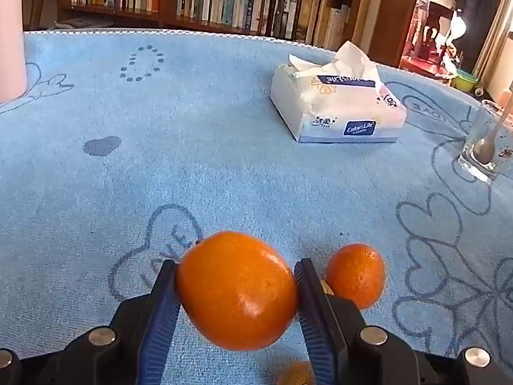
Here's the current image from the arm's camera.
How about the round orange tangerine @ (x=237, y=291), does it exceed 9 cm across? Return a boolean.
false

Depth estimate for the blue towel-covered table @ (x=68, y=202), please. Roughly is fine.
approx. 23 cm

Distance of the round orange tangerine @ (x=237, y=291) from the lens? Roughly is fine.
approx. 10 cm

